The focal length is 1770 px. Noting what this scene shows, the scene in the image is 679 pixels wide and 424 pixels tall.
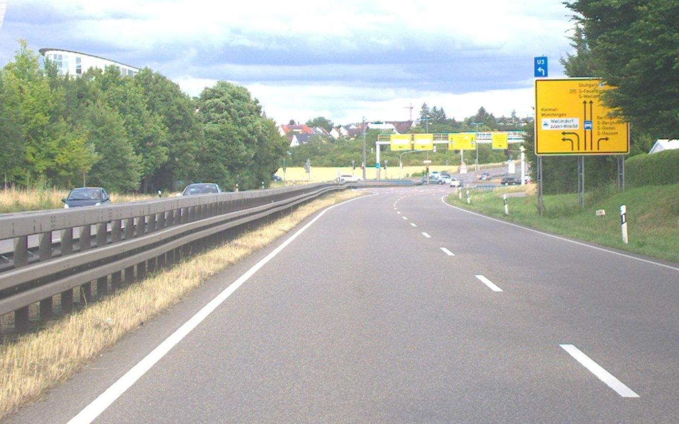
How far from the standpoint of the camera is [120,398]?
483 inches

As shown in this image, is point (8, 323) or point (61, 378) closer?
point (61, 378)

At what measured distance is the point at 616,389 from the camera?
12865 mm

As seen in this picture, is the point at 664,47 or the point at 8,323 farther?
the point at 664,47

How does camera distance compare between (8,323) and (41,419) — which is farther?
(8,323)

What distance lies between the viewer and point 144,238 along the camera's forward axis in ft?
80.4

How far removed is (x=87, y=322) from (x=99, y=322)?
16 centimetres

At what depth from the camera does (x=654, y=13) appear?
176 ft

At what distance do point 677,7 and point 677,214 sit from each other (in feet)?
29.3

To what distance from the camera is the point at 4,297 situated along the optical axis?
13551 mm

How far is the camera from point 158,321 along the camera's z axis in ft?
59.5

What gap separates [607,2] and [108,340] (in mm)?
40264

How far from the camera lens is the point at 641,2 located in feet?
168

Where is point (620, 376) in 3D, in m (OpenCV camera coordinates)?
(2.17, 1.26, 13.70)

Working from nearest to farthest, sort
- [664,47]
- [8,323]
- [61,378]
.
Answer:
[61,378] < [8,323] < [664,47]

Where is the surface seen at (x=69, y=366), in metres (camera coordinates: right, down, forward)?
(-2.03, 1.15, 13.39)

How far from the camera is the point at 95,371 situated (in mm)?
13866

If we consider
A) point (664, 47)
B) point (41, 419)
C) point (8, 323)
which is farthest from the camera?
point (664, 47)

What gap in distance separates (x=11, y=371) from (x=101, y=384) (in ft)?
2.28

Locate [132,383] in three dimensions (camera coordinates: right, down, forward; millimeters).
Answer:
(-1514, 1249, 13028)

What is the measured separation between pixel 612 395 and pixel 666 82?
136 ft

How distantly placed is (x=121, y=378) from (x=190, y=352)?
2.05m

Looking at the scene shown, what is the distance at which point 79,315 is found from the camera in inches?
723
